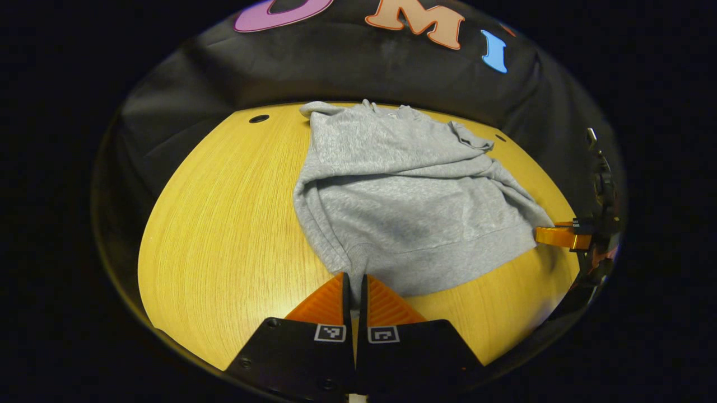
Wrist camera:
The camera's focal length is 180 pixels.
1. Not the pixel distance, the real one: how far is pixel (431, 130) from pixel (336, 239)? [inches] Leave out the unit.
13.2
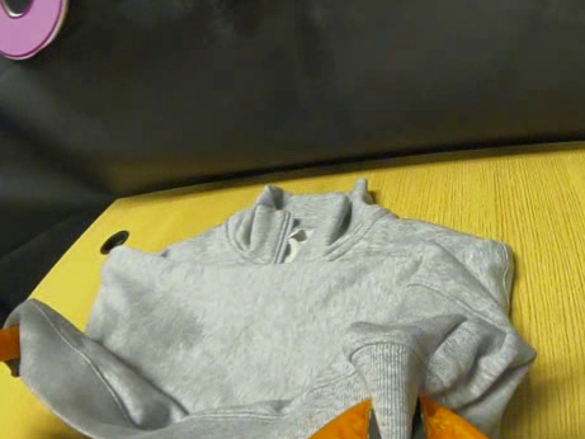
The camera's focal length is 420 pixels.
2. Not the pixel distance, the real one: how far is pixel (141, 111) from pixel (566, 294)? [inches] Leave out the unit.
20.6
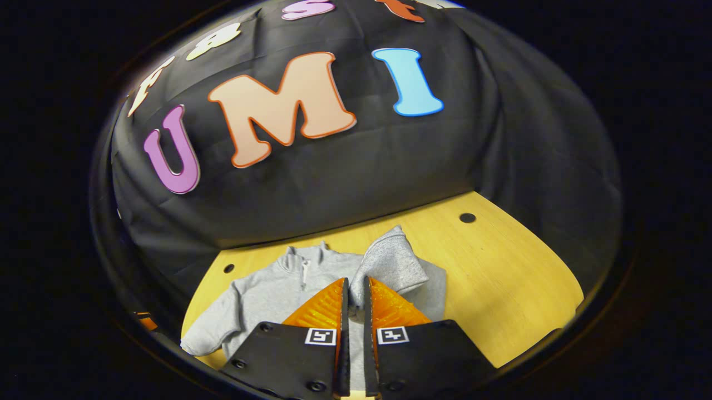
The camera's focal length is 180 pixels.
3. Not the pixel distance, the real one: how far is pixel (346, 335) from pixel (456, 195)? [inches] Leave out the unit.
26.4
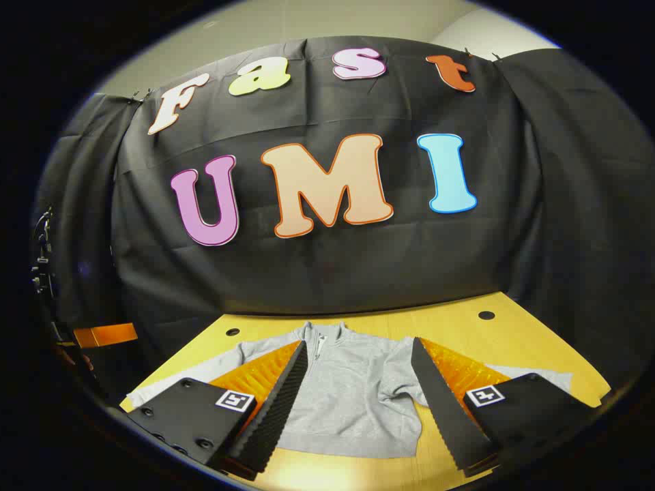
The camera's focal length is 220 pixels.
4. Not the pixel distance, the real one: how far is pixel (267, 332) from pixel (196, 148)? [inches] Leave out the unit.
28.1
